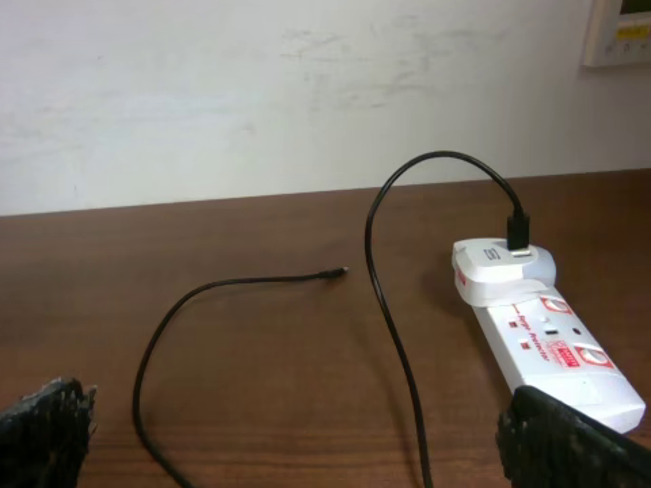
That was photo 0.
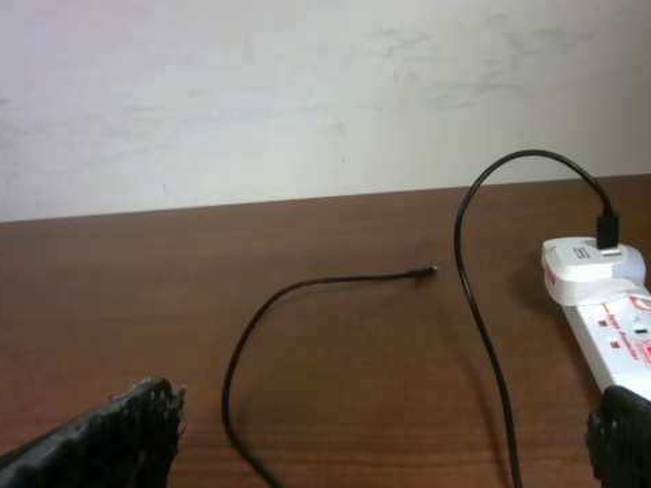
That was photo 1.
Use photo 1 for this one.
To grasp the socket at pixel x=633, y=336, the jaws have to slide right.
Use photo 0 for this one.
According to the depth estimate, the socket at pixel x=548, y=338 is thirty centimetres from the camera.
